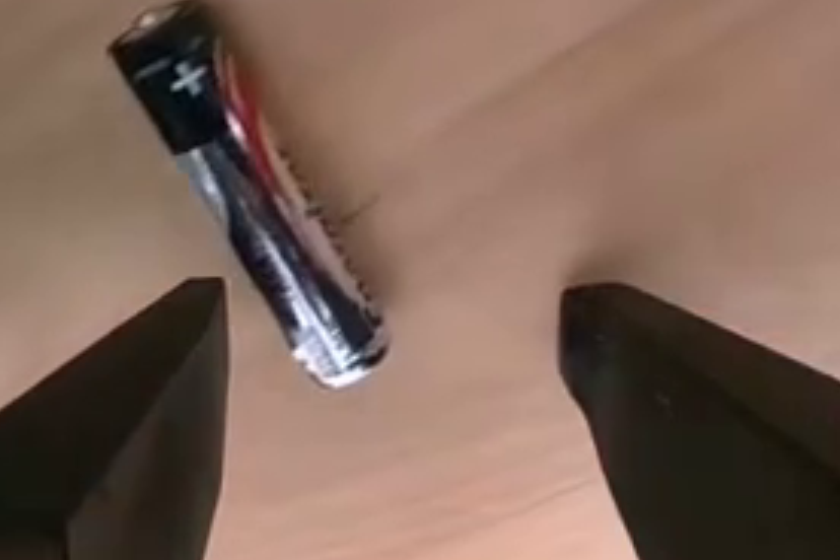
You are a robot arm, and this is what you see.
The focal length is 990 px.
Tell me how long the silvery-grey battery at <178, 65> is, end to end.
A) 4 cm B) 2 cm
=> A
